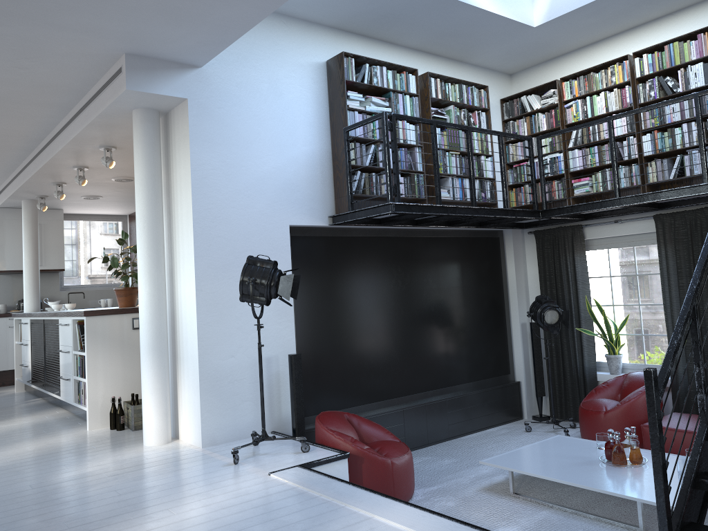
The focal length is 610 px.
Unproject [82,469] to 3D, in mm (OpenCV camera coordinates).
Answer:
(-2086, 1754, 4709)

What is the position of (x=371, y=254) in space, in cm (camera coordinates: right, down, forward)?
(19, 14, 662)

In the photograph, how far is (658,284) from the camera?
6.86 m

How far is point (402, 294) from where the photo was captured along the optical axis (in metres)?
6.84

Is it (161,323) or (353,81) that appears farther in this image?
(353,81)

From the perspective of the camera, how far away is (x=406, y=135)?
6.58 metres

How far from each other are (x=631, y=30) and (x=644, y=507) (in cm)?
508

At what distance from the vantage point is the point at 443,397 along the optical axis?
23.1 feet

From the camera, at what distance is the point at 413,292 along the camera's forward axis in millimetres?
6944

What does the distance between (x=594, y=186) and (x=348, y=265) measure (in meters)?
3.02

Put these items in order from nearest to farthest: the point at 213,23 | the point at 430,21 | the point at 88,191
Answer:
the point at 213,23 → the point at 430,21 → the point at 88,191

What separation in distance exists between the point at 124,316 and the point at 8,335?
5068 millimetres

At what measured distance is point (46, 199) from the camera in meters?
9.92

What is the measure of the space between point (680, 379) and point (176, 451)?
200 inches

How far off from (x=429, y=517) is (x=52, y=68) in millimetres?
4693

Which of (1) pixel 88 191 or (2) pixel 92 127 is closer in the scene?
(2) pixel 92 127

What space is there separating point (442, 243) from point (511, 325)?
5.25 feet

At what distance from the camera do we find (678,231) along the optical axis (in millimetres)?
6447

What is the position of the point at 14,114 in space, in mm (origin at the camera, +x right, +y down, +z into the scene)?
(-3591, -1337, 6474)

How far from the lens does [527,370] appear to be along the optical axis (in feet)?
25.8

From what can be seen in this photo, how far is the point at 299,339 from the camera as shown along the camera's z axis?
596cm

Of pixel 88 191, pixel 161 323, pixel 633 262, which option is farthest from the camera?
pixel 88 191
